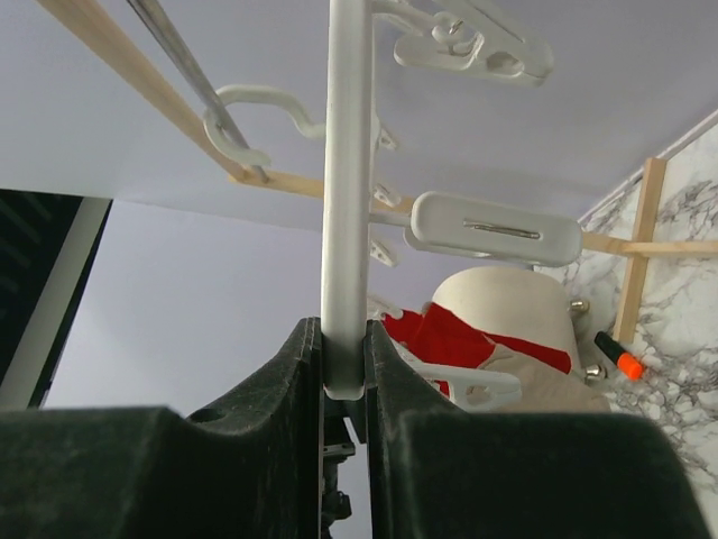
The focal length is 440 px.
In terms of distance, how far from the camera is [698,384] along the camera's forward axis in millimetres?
522

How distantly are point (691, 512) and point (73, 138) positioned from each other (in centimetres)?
87.0

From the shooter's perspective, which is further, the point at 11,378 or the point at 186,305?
the point at 11,378

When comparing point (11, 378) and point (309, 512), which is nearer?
point (309, 512)

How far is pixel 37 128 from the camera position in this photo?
684 mm

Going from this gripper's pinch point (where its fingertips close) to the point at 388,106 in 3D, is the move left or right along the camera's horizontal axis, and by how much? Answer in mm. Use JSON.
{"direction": "right", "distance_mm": 42}

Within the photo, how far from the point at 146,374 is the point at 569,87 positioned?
84.6cm

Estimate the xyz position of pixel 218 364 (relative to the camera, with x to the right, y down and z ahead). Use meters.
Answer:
(-0.281, 0.178, 0.854)

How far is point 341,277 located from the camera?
126 mm

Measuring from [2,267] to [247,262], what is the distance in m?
2.255

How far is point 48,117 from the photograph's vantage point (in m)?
0.658

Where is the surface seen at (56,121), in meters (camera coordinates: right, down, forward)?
(-0.470, -0.232, 0.667)

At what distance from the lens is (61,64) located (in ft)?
1.822

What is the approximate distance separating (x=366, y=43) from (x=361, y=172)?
34 millimetres

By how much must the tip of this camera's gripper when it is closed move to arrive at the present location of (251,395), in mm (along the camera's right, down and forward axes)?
(-15, 4, -67)

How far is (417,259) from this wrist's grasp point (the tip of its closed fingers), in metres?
0.858

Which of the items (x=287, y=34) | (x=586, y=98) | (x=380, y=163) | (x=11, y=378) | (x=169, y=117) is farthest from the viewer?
(x=11, y=378)

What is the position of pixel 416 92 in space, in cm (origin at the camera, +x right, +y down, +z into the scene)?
(7.2, -23.8, 57.9)

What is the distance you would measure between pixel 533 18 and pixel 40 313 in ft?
9.782

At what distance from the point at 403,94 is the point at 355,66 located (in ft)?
1.654

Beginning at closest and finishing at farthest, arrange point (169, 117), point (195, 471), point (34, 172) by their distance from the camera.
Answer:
point (195, 471) < point (169, 117) < point (34, 172)

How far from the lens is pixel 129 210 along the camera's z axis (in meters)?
0.932

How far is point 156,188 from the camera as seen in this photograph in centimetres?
85.4

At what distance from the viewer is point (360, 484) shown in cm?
80.7

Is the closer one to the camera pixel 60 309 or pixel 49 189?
pixel 49 189

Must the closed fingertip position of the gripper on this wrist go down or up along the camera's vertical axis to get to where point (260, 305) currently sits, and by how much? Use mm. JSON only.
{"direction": "down", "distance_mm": 49}

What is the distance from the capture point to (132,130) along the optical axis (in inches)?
26.76
